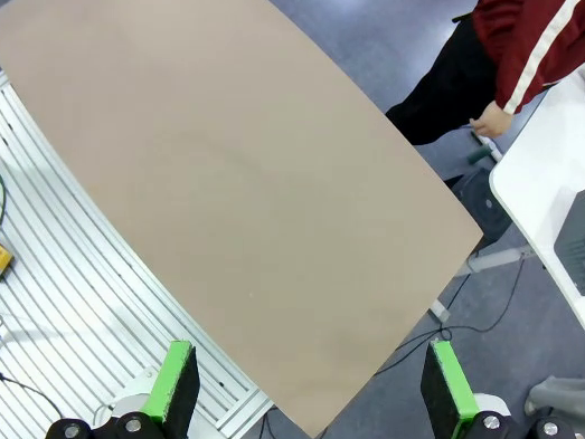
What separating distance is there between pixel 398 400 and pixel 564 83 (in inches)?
58.49

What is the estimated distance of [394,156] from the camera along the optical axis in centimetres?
86.7

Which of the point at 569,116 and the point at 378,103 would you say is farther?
the point at 378,103

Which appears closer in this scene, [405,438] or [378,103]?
[405,438]

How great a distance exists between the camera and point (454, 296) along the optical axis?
1854 mm

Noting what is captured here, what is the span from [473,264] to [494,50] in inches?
29.21

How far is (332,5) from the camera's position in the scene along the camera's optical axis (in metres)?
2.150

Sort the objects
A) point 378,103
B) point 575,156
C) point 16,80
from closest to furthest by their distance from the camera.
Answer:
point 16,80 < point 575,156 < point 378,103

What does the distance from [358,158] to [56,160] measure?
66.8 centimetres

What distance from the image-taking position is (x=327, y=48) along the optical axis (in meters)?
2.034

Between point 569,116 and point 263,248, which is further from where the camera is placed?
point 569,116

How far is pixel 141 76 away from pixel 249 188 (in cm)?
32.9

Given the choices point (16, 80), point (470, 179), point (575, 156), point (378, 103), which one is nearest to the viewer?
point (16, 80)

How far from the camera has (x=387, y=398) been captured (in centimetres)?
163.3

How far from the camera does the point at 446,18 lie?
2.432 meters

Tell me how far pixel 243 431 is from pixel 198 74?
74.6 cm

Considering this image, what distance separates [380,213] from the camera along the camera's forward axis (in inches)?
32.21

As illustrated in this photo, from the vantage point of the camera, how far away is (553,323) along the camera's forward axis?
199.4cm

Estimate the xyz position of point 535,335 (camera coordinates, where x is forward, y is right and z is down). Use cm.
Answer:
(193.4, 136.8, 63.5)

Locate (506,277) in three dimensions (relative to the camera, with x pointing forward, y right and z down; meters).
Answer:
(1.970, 1.154, 0.300)

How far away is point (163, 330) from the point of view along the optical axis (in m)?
0.776

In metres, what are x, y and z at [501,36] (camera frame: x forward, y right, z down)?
(0.901, 0.548, -0.495)

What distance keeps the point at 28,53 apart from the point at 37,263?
1.512 ft
